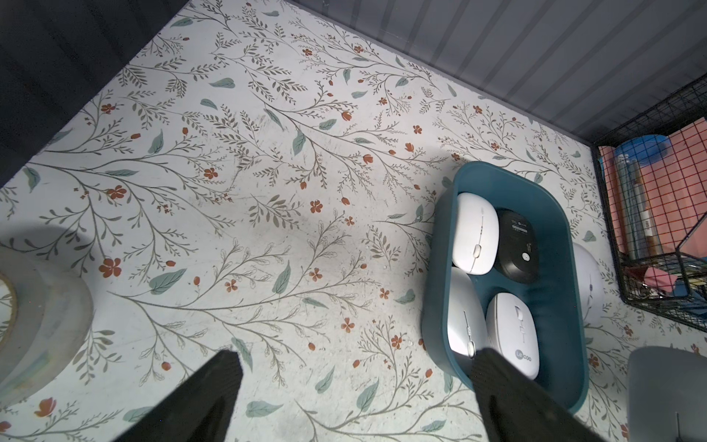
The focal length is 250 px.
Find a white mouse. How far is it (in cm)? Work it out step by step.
Location: (475, 247)
Edge pixels: (472, 274), (480, 196)
Size in the image = √((480 − 472)² + (274 − 196)²) = 78 px
Physical size ≈ 9.9 cm
Distance = focal length × physical size ÷ size in the image = 250 × 9.9 ÷ 78 = 31.7 cm
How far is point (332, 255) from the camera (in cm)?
29.2
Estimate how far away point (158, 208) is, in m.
0.265
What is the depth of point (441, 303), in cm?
24.1
